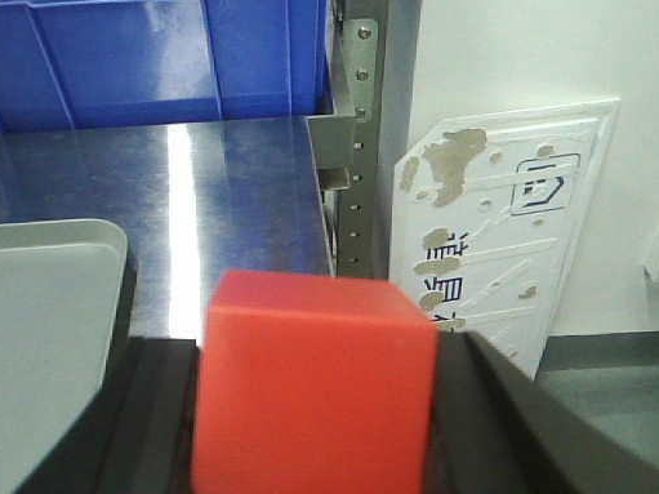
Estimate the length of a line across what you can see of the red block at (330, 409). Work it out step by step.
Physical size ≈ 3.2 cm
Edge pixels: (198, 399), (427, 417)
Size in the image = √((427 - 198)² + (417 - 399)²) = 230 px
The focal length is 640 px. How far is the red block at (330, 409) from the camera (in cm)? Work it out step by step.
Depth = focal length · physical size / size in the image = 640 · 3.2 / 230 = 8.9 cm
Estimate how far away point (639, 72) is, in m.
0.86
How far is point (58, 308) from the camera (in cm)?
41.4
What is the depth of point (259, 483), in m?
0.09
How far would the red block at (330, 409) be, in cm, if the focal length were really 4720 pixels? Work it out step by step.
Depth = focal length · physical size / size in the image = 4720 · 3.2 / 230 = 65.7 cm
